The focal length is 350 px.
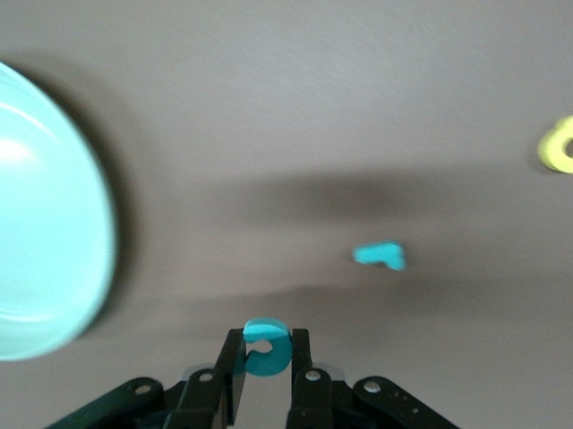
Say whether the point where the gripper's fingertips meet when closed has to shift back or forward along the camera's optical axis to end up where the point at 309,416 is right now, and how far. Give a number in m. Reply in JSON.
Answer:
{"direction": "back", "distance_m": 0.074}

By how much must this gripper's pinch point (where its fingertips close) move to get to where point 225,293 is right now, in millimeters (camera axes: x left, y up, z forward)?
(32, 13, 63)

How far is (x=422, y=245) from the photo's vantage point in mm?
203

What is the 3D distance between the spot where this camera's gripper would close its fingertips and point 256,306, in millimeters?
63

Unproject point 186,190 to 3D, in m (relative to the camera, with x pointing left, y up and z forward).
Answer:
(0.063, 0.017, 0.214)

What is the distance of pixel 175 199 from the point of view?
21.6cm

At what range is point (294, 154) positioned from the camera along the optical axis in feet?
0.657

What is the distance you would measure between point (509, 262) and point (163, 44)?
23.4cm

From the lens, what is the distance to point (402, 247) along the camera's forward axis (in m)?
0.204

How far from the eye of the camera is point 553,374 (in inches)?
8.26

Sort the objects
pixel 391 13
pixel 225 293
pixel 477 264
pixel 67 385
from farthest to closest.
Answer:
1. pixel 67 385
2. pixel 225 293
3. pixel 477 264
4. pixel 391 13

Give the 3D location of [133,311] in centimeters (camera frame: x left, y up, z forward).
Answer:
(10.8, -6.5, 24.0)

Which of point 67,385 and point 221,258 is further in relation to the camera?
point 67,385

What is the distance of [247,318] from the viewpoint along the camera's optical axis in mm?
229

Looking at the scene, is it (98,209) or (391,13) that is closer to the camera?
(391,13)

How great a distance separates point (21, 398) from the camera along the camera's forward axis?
273mm

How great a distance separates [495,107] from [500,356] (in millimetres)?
148

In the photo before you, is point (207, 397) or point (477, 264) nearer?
point (207, 397)

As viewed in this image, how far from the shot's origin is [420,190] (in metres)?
0.196

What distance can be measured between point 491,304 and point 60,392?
316 mm

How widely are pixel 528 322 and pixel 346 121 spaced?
0.161 metres

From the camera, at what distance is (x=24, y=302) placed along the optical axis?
0.241 metres

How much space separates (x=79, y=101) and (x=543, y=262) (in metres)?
0.289

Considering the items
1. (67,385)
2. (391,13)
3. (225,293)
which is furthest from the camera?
(67,385)

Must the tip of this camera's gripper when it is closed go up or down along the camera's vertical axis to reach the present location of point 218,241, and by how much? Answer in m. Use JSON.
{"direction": "up", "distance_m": 0.047}

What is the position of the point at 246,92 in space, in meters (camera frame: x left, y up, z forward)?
(0.024, 0.071, 0.196)

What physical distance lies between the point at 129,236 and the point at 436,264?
193mm
